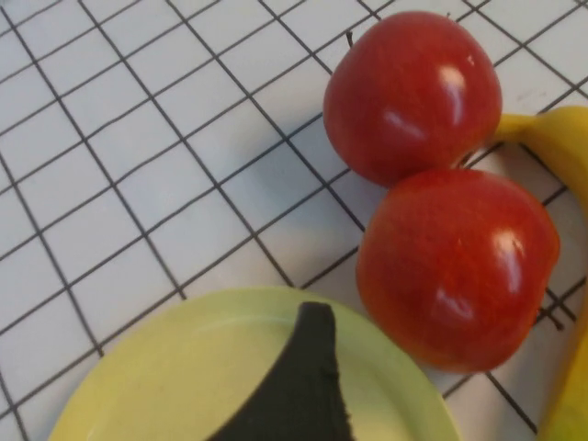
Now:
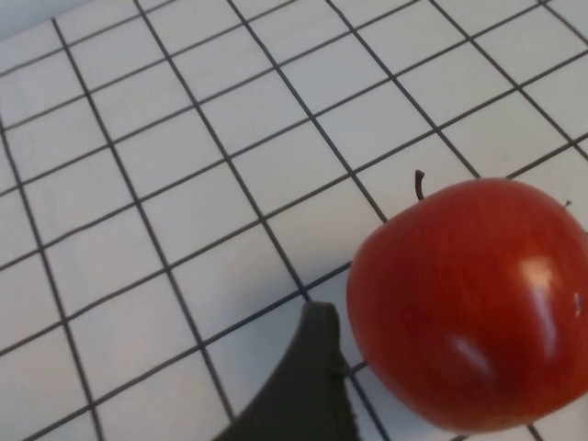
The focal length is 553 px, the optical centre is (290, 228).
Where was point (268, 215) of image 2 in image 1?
[253, 92]
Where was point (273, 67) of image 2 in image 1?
out of view
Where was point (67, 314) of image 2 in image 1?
[114, 180]
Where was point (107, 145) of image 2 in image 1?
[121, 60]
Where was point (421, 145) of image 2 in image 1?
[363, 24]
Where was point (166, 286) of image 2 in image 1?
[184, 151]
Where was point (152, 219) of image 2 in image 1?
[164, 107]
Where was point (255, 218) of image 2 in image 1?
[244, 95]
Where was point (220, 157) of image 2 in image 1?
[210, 56]
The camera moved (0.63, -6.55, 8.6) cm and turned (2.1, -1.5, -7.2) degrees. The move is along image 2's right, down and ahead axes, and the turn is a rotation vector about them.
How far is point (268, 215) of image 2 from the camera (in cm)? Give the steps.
In image 1: (253, 92)
Lens distortion: small
Without the rotation = (253, 92) rotated by (-2.1, 1.5, 7.2) degrees = (284, 111)
Disparity in y = 111 - 215 = -104 px
Pixels from centre = 111 - 228 = -117 px
Depth = (focal length × move down - pixels from centre × move ahead) / disparity = (553 × (-6.55) - (-117) × 8.6) / (-104) = (-3622.15 - (-1006.2)) / (-104) = -2615.95 / (-104) = 25.2 cm
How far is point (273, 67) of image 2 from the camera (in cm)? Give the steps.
In image 1: out of view, so can't triangulate
Depth ≈ 29.2 cm
